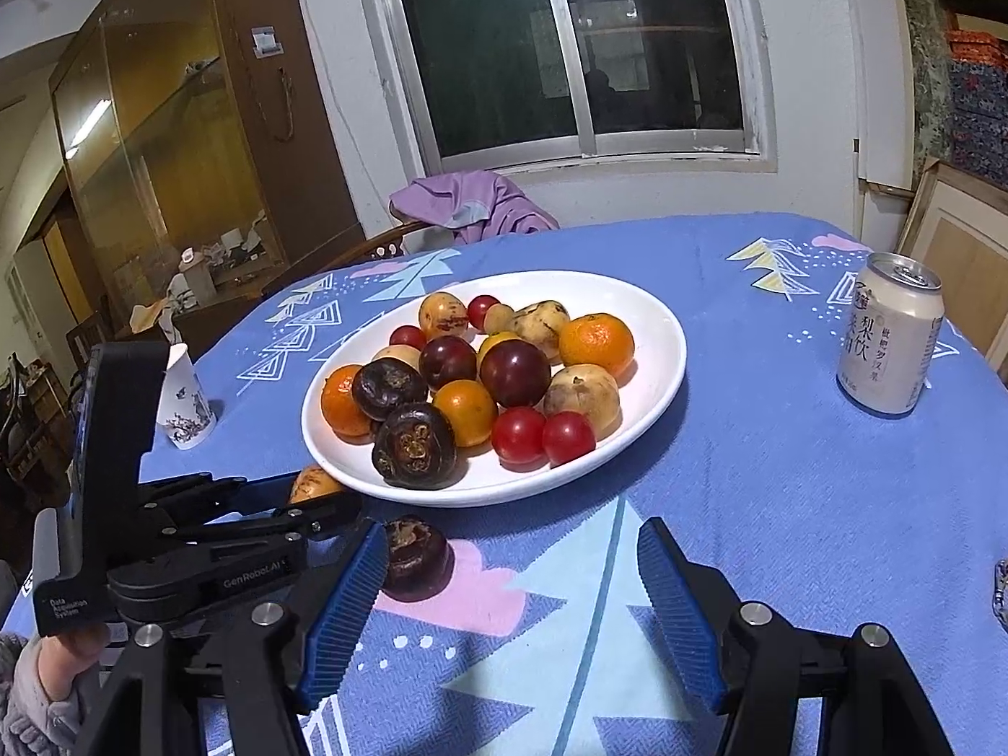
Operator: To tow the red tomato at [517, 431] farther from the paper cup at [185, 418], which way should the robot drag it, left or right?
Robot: right
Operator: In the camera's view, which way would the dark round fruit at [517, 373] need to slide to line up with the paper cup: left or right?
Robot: left
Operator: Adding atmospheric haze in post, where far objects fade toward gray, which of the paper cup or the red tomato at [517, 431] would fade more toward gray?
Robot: the paper cup
